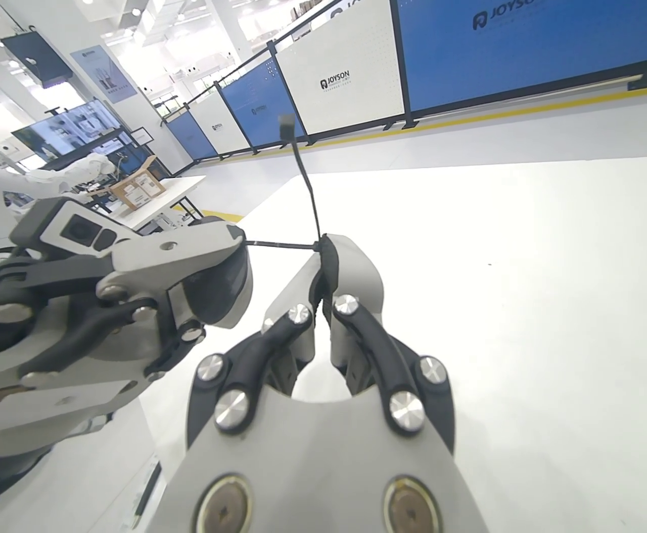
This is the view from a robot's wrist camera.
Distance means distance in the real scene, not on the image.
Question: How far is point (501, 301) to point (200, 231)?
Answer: roughly 27.2 cm

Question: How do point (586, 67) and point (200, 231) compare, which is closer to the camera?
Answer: point (200, 231)

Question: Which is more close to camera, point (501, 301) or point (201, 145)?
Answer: point (501, 301)

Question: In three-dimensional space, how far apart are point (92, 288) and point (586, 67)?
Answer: roughly 246.8 cm

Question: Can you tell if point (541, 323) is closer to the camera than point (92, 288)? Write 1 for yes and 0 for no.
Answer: 0

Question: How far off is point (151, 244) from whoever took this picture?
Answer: roughly 9.5 cm

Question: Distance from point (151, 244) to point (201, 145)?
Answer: roughly 463.5 cm

